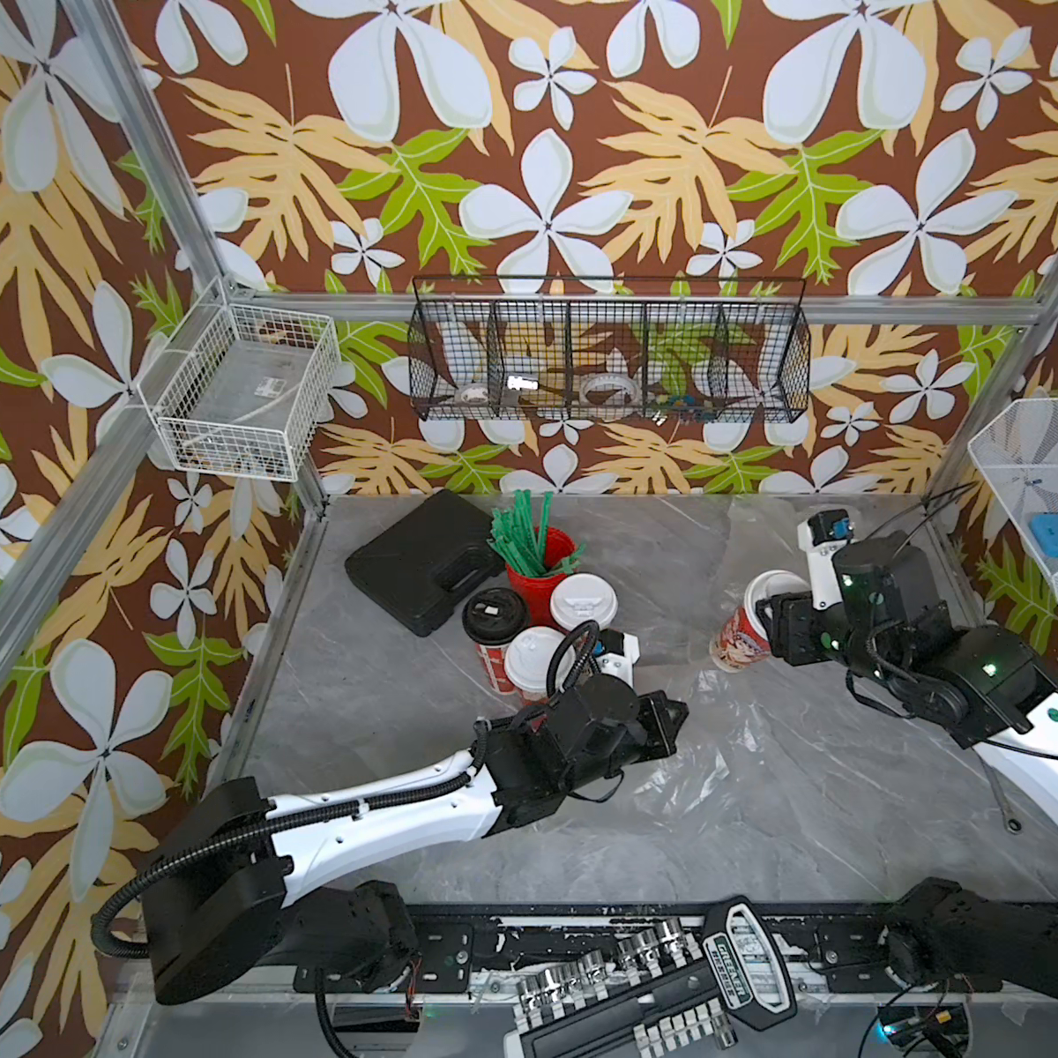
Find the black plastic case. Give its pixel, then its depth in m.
(427, 560), 1.073 m
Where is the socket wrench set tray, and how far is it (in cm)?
(662, 992), 72.8 cm
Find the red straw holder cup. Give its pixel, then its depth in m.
(532, 594), 0.878 m
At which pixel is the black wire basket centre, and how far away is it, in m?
(525, 348), 1.011 m
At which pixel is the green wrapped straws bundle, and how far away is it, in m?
(520, 531), 0.962 m
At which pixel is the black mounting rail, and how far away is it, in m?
(446, 949), 0.759 m
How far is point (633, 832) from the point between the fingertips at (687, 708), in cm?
15.6
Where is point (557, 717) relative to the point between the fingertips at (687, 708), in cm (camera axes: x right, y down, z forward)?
-14.4, -3.2, -18.0
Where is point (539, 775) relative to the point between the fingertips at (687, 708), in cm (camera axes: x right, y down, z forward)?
-16.1, 2.2, -17.5
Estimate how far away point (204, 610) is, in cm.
91.6
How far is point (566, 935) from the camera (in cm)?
77.7
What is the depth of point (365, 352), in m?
1.024
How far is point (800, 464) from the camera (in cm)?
121.3
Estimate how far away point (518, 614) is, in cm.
84.9
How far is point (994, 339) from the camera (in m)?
1.010
